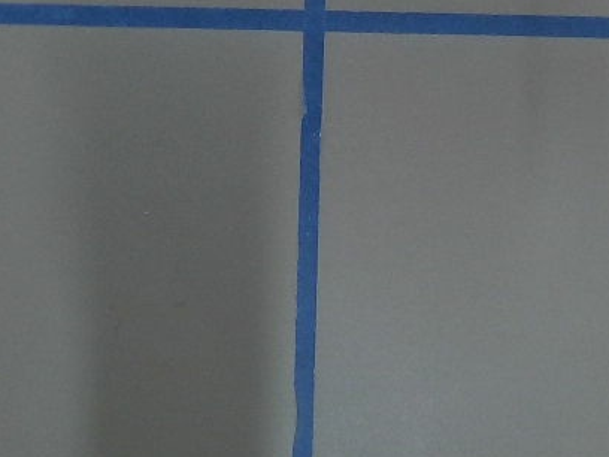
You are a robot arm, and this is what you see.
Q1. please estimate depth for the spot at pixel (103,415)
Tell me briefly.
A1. The camera sees the spot at pixel (103,415) at a depth of 35.5 cm.

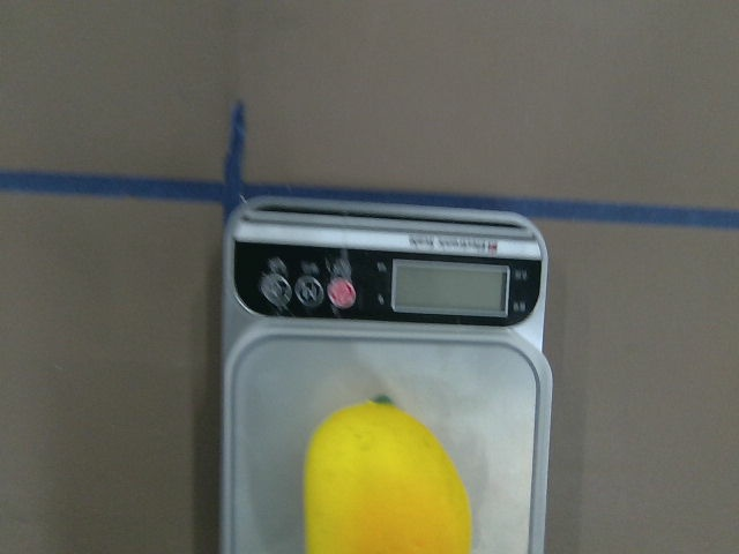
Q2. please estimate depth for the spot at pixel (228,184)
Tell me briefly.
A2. The camera sees the spot at pixel (228,184) at a depth of 26.0 cm.

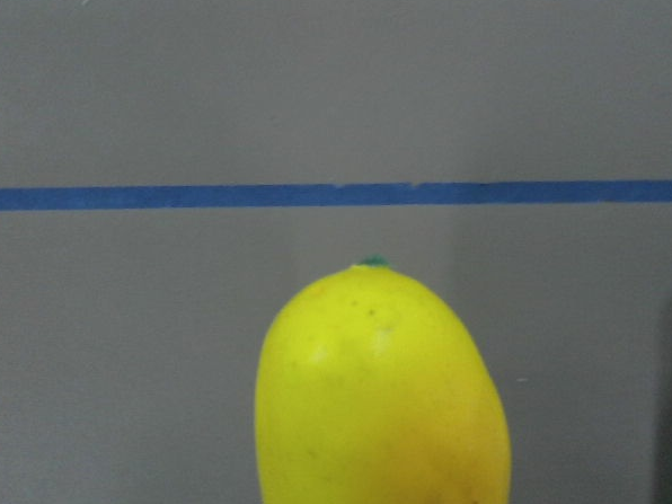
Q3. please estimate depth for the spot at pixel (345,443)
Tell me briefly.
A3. The camera sees the spot at pixel (345,443) at a depth of 14.0 cm.

